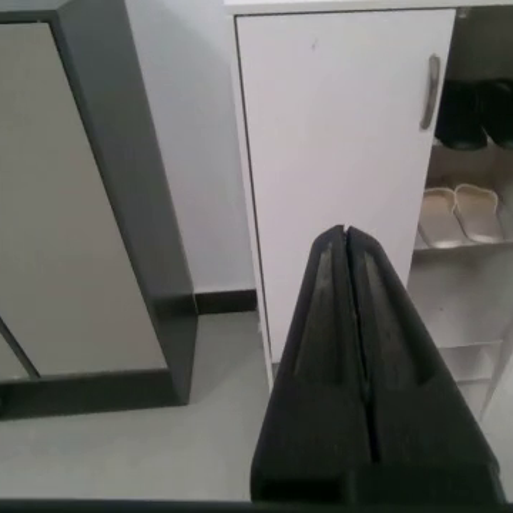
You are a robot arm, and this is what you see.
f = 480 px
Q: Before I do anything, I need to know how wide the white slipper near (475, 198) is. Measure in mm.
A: 71 mm
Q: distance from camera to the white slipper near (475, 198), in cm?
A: 87.0 cm
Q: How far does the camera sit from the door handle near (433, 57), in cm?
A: 53.3 cm
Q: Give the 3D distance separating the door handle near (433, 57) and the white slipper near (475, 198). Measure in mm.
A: 392 mm
